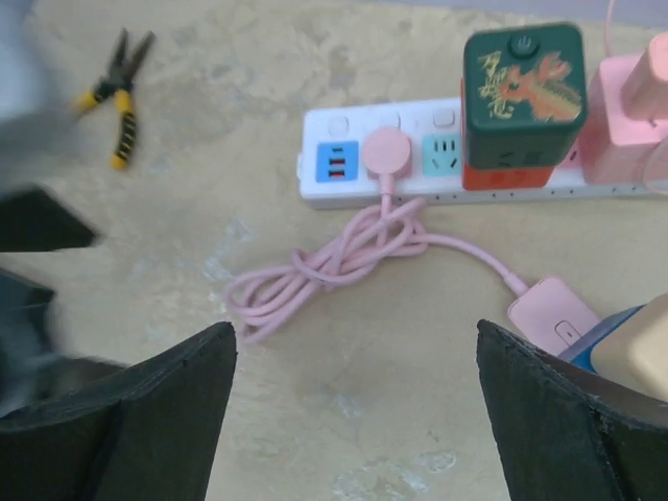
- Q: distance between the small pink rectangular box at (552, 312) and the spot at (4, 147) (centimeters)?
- 29.6 centimeters
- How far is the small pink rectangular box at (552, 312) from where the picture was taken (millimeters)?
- 293 millimeters
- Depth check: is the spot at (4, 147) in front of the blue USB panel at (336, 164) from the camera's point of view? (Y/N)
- Y
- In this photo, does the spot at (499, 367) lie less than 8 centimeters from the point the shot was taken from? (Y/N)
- N
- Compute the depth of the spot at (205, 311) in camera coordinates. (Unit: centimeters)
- 39.1 centimeters
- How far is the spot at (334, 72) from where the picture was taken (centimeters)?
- 41.9 centimeters
